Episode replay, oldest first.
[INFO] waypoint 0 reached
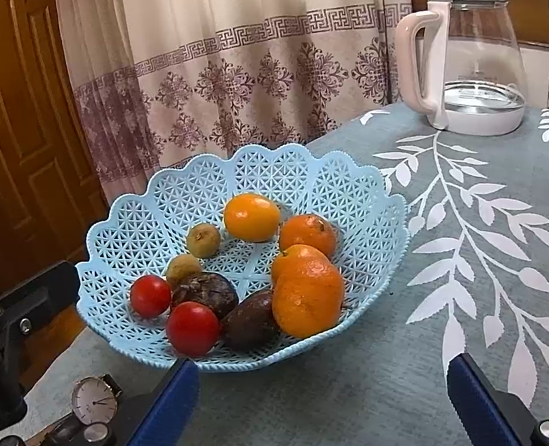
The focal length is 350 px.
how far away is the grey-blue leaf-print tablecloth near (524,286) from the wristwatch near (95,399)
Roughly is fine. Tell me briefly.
28 centimeters or so.
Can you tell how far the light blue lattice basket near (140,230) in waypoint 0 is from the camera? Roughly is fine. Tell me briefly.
26 centimeters.
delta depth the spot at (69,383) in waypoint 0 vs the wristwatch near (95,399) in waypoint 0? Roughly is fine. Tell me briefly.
Around 3 centimeters, I think.
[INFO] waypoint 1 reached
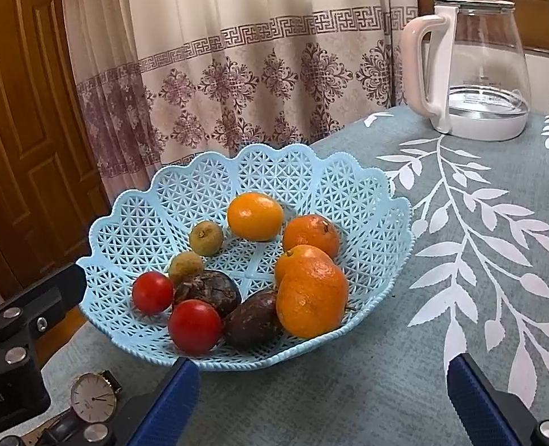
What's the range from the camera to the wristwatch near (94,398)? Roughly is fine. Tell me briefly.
Close to 17 centimeters.
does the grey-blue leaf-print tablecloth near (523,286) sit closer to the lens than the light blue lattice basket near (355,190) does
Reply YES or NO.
YES.
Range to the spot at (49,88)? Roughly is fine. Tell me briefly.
132 centimeters, roughly.
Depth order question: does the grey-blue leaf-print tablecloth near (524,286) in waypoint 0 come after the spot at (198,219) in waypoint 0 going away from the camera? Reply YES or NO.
NO.
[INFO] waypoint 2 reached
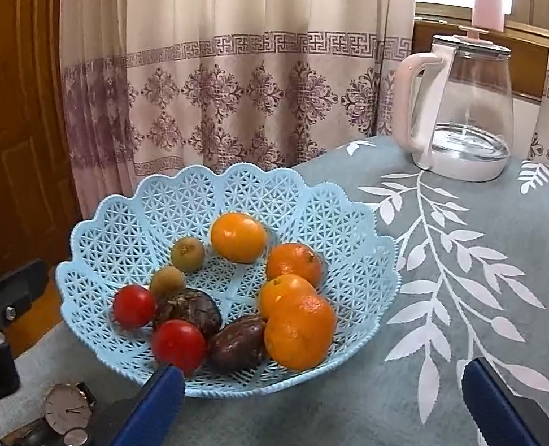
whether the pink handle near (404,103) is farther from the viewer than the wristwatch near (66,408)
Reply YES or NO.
YES.
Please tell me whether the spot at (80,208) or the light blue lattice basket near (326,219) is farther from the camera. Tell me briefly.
I'd go with the spot at (80,208).
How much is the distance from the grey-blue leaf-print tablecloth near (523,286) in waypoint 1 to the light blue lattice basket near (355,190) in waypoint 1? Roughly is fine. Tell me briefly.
Around 14 centimeters, point to point.
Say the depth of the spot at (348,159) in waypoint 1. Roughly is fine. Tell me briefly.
The depth is 27 centimeters.
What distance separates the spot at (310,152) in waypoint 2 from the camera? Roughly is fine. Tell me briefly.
It's 77 centimeters away.
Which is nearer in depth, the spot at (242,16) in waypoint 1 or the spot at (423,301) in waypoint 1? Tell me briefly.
That's the spot at (423,301) in waypoint 1.
